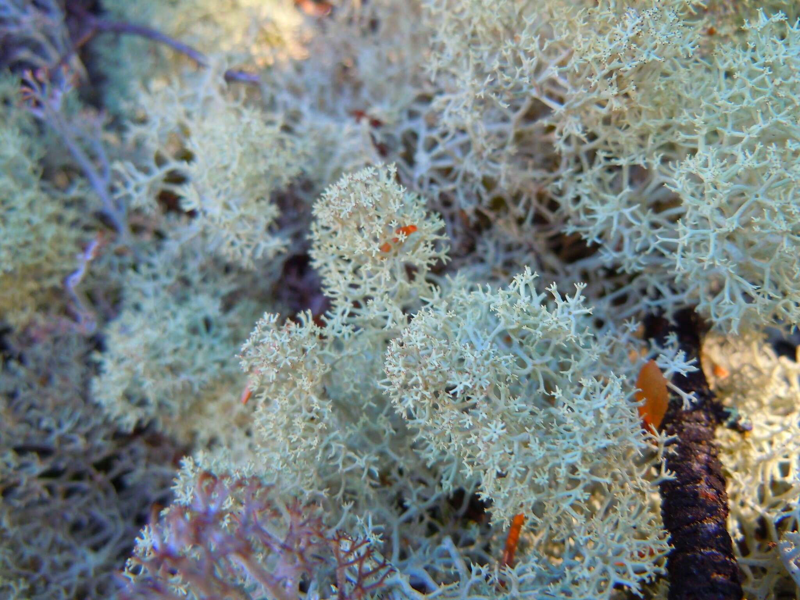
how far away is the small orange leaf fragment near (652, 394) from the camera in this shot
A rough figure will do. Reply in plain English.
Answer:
10 centimetres, roughly.
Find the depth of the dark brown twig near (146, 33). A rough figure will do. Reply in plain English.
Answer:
Roughly 13 centimetres.
